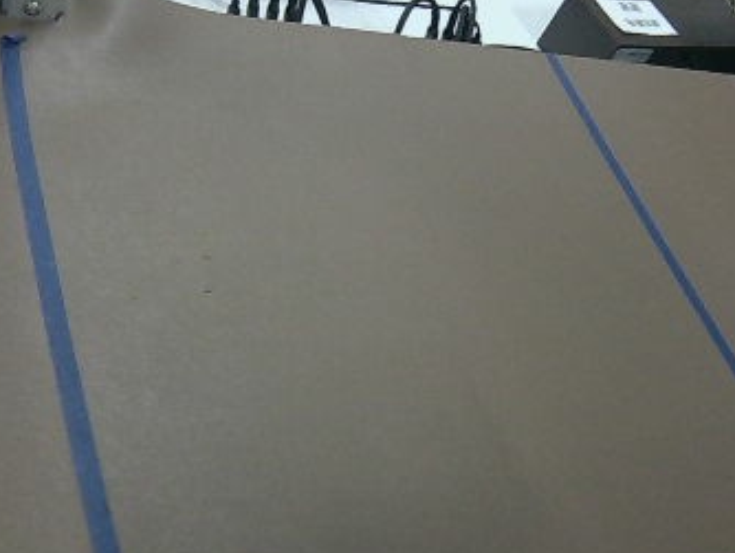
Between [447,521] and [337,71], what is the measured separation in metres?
0.30

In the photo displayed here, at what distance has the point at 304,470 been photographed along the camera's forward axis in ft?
1.50

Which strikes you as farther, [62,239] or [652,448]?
[652,448]

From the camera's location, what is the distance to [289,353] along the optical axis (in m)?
0.49

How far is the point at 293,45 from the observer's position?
64.6 centimetres

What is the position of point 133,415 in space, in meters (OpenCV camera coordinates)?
(-0.100, 0.059, 0.441)

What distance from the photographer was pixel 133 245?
1.631 ft

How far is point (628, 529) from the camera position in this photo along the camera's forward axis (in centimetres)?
51.1

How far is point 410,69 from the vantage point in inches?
26.87

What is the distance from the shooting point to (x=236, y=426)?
0.46 m

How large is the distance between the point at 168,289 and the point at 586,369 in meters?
0.24

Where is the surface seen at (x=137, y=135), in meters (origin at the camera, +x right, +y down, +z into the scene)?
(-0.122, -0.075, 0.542)

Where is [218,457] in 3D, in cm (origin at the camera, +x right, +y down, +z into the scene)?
(-6.4, 7.8, 44.5)

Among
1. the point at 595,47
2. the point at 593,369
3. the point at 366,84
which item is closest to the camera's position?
the point at 593,369

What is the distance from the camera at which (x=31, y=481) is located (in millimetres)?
406

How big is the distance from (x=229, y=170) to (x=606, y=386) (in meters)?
0.24

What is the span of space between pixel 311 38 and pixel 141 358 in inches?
11.12

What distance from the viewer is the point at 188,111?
0.57 metres

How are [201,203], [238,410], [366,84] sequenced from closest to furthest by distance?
[238,410], [201,203], [366,84]

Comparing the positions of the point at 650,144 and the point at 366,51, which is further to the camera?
the point at 650,144

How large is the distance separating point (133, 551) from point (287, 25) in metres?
0.37

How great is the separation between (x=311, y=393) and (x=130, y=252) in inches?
4.34
